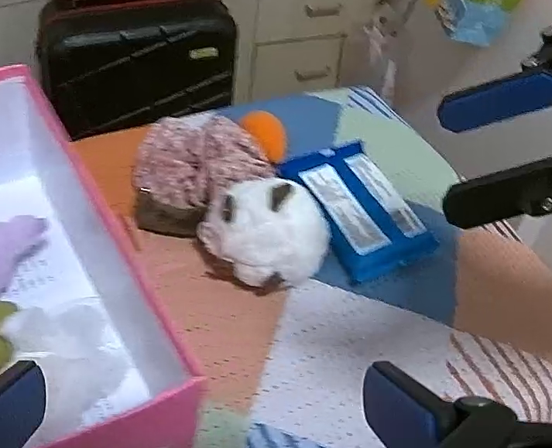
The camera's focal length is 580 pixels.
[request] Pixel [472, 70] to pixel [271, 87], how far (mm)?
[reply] Around 521 millimeters.
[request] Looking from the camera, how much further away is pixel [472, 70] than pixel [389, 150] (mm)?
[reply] Around 604 millimeters deeper.
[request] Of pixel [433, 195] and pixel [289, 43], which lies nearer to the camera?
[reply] Pixel [433, 195], I think.
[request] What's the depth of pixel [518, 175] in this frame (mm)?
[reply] The depth is 178 millimeters.
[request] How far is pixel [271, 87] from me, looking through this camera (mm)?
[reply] About 1446 millimeters from the camera.
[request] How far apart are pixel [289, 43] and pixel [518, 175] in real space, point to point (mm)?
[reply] 1266 millimeters
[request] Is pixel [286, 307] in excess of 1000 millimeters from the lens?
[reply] No.
